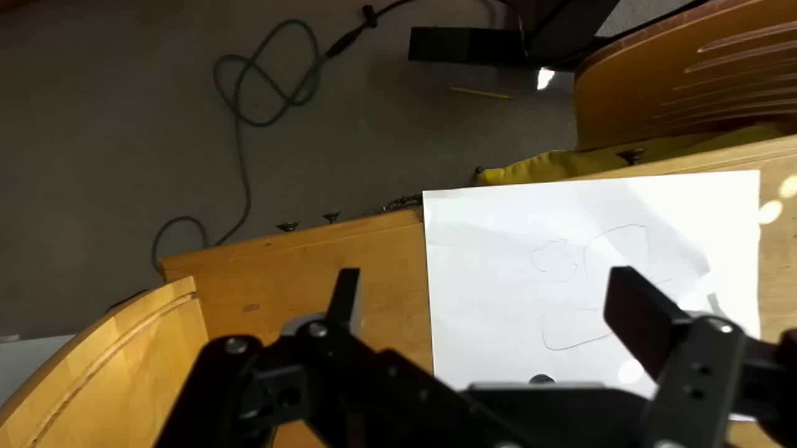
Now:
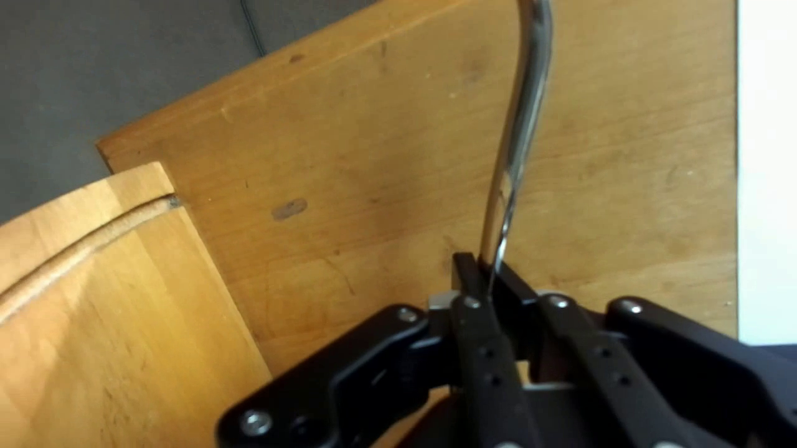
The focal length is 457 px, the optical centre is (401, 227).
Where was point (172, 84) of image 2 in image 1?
[163, 182]
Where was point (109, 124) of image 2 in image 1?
[97, 202]
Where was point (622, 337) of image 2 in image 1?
on the gripper
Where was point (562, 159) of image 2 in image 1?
[369, 304]
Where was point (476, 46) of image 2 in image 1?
[340, 255]
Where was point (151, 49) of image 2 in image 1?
[153, 153]
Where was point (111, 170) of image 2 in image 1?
[164, 276]
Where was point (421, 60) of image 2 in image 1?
[319, 256]
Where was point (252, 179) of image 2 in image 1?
[236, 291]
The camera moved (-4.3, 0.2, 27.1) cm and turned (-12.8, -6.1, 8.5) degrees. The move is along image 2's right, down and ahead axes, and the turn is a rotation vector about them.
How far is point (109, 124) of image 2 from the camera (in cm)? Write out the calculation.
In image 1: (97, 202)
Lens distortion: small
With the camera's turn undone = (97, 202) rotated by (12.8, 6.1, -8.5) degrees = (148, 143)
Shift in x = 148 − 109 = 39 px
Pixels from centre = 148 − 401 = -253 px
Depth = (focal length × move right − pixels from centre × move ahead) / shift = (457 × (-4.3) − (-253) × 27.1) / 39 = (-1965.1 − (-6856.3)) / 39 = 4891.2 / 39 = 125.4 cm
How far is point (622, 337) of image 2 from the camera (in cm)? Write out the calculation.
In image 1: it moves with the camera, so can't triangulate
Estimated depth ≈ 11.4 cm
